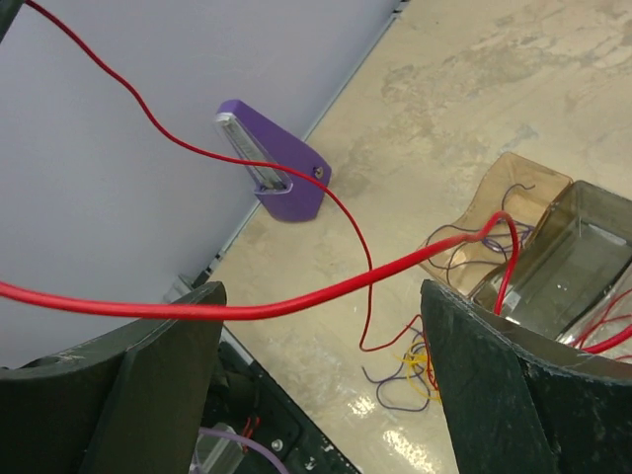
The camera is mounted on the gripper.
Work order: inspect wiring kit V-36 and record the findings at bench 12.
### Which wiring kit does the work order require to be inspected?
The work order requires wiring kit V-36 to be inspected.

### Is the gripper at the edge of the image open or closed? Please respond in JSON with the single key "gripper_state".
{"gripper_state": "open"}

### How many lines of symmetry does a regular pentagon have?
A regular pentagon has five lines of symmetry.

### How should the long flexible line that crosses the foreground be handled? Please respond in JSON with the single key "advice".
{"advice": "Grasp it gently, avoid sharp bends or strong pulling, and keep it from snagging on nearby objects."}

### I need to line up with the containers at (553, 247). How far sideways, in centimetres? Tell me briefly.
Roughly 25 centimeters to the right for the containers at (553, 247).

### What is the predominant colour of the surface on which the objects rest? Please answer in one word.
Beige

